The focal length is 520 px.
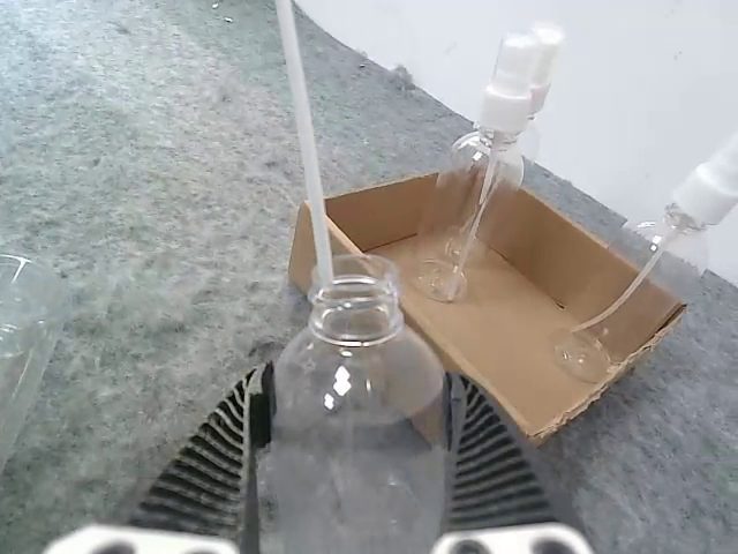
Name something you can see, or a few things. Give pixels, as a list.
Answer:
- clear uncapped bottle (353, 313)
- thin dip tube (302, 126)

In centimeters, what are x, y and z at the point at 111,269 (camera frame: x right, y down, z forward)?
(-16.4, -0.5, 32.0)

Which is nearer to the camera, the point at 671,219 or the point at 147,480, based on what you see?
the point at 147,480

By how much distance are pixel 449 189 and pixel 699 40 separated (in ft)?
0.957

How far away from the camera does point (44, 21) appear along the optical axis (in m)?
0.521

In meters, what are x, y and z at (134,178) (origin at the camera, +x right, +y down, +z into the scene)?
(-0.182, -0.074, 0.388)

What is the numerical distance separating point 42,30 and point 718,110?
2.082 feet

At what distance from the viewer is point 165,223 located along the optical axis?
362 mm

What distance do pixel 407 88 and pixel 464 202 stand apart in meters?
0.374

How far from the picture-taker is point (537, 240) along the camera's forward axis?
393 mm

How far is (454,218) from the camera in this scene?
1.166ft

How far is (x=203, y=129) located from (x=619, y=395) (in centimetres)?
39.4

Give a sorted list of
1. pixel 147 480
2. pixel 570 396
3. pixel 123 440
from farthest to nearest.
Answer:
pixel 570 396
pixel 123 440
pixel 147 480

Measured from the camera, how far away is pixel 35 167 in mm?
364

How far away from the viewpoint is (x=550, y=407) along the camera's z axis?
32.8cm

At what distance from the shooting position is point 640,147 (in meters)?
0.514

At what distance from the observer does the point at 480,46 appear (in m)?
0.606

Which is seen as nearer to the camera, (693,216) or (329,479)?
(329,479)
